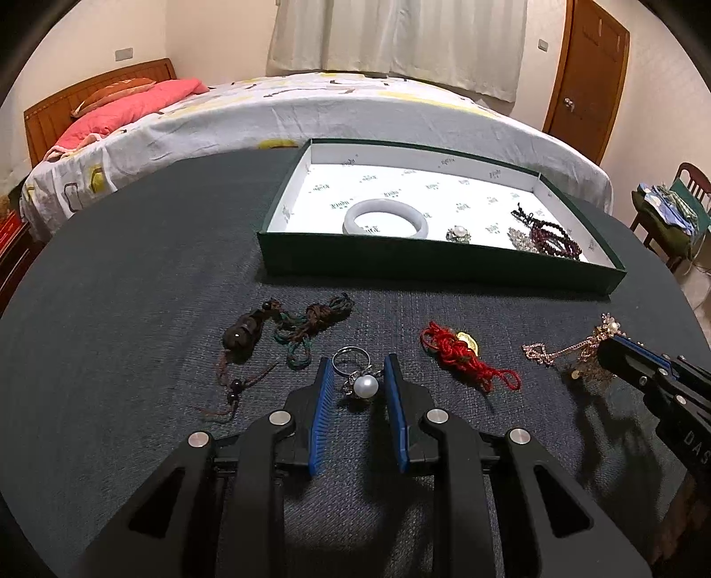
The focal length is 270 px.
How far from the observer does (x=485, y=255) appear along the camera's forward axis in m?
0.162

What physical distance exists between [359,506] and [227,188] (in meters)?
0.333

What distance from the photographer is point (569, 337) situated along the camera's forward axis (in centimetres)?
15.9

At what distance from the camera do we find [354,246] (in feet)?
0.522

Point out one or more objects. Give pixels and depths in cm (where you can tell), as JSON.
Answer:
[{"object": "white pearl", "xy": [362, 383], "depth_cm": 12.0}, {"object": "gold chain", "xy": [556, 354]}, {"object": "bed", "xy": [311, 111], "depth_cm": 41.5}]

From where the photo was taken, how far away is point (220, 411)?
0.379 ft

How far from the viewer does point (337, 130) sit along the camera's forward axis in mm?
431

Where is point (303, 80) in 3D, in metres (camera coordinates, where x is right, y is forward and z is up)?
(-0.230, 0.843, 0.894)

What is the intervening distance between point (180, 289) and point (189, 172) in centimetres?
29.1

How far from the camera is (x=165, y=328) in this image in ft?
0.474

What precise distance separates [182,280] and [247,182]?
0.178 metres

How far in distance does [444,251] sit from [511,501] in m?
0.140

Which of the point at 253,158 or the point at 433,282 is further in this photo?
the point at 253,158

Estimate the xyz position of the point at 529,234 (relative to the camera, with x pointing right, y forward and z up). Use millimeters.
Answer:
(181, 242, 67)

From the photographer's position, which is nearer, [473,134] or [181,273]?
[181,273]

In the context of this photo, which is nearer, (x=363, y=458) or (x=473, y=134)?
(x=363, y=458)

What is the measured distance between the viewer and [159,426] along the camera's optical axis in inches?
4.07

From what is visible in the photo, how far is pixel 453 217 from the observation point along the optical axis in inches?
9.63
